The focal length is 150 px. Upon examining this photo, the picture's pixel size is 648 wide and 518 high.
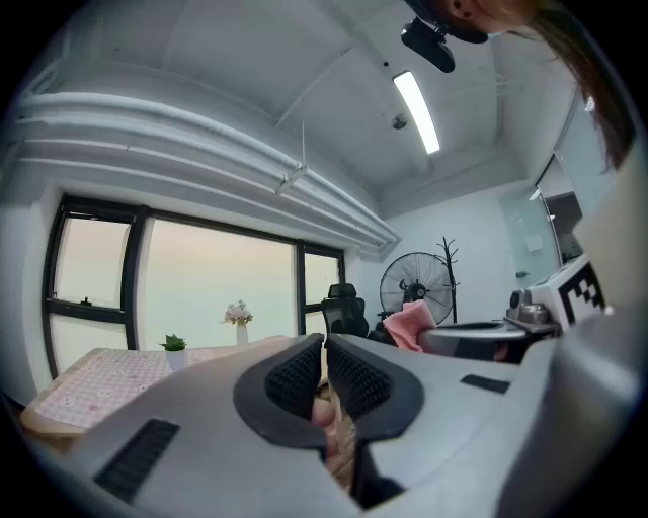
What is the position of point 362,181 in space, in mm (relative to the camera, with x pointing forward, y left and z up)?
(2951, -849, 1635)

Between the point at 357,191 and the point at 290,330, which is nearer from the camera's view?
the point at 290,330

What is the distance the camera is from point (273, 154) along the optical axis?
90.7 cm

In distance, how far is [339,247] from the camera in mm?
2477

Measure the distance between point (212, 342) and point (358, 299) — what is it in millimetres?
1641

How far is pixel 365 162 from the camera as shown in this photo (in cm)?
245.3

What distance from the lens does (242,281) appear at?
1.467 meters

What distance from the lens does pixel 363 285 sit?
2.542m

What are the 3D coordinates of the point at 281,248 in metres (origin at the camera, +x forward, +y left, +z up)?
(1.872, 0.506, 0.137)

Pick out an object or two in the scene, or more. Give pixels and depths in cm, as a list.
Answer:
- fan (417,288): 138.1 cm
- cloth (410,322): 15.0 cm

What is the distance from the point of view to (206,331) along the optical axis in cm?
113.4

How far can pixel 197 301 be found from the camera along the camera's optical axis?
1140 mm

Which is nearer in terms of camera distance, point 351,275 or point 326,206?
point 326,206

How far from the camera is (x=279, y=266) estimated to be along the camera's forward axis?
1.809 meters

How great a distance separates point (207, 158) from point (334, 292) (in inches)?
70.58

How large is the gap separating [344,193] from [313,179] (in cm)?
40.5

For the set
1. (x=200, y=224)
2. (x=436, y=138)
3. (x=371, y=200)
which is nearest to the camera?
(x=200, y=224)

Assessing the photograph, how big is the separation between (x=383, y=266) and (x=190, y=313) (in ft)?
10.382
